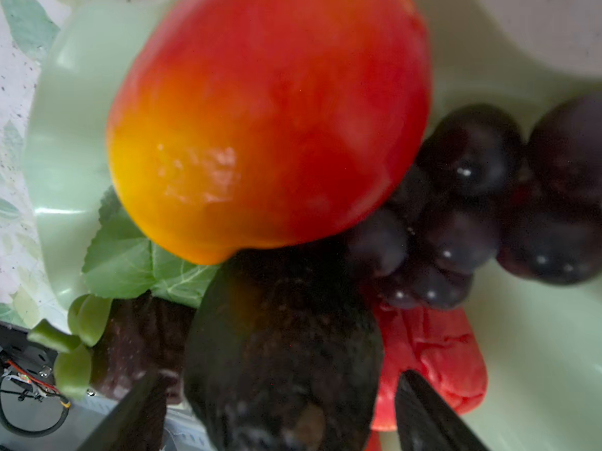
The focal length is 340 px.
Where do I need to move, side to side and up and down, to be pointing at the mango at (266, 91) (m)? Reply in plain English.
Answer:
Relative to where the gripper currently aims, the mango at (266, 91) lies 0.001 m left and 0.077 m up.
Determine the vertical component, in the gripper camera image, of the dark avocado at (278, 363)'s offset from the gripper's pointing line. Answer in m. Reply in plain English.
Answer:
To line the gripper up with the dark avocado at (278, 363) in its own frame, it must move 0.027 m up.
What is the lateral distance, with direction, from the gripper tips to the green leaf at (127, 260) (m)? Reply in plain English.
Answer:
Laterally, the green leaf at (127, 260) lies away from the gripper tips by 0.052 m left.
